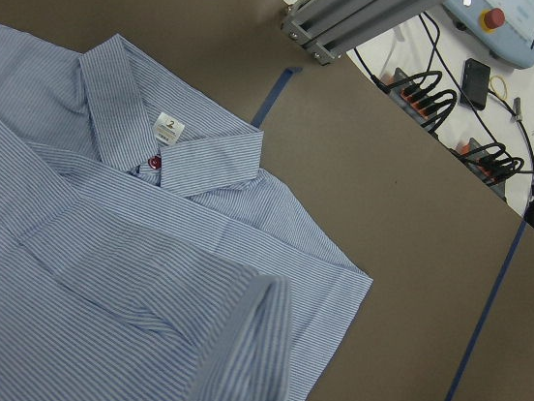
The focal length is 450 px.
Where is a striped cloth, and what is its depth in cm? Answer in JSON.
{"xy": [86, 109], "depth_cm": 39.2}
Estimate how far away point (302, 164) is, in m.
0.48
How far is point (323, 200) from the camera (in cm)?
49.1
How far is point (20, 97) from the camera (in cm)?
37.3
